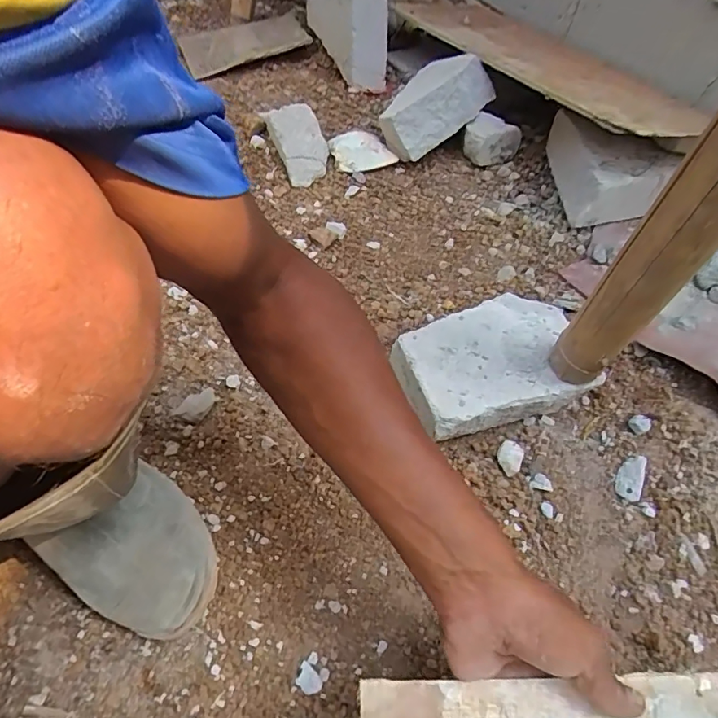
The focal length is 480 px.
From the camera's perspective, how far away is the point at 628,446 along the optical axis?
0.540 m

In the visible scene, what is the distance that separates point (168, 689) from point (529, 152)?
867 mm

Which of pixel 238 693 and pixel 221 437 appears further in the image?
pixel 221 437

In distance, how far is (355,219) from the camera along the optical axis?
728 millimetres

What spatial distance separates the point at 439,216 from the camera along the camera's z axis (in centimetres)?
73.7

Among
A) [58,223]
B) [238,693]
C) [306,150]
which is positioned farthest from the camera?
[306,150]

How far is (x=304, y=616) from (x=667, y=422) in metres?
0.455

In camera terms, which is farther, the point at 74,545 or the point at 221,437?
the point at 221,437

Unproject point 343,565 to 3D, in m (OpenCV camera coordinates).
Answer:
(-0.015, 0.201, 0.471)

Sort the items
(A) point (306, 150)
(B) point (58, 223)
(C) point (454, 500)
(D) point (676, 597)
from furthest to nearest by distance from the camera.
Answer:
(A) point (306, 150), (D) point (676, 597), (C) point (454, 500), (B) point (58, 223)

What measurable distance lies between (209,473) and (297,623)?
0.173m

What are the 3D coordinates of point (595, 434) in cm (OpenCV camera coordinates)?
(27.1, 8.6, 55.4)

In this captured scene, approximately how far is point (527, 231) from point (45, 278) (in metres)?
0.701

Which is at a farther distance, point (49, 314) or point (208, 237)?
point (208, 237)

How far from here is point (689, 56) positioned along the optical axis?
83.9 centimetres

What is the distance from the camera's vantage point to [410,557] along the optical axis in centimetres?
30.2

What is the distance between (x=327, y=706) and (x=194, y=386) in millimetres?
351

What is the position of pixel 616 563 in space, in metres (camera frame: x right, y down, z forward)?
(0.255, 0.202, 0.478)

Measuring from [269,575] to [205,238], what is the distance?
357 millimetres

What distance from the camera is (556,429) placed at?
56.1cm

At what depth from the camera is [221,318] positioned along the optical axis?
12.83 inches

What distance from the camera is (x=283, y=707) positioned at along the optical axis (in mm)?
414

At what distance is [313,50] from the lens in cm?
97.1
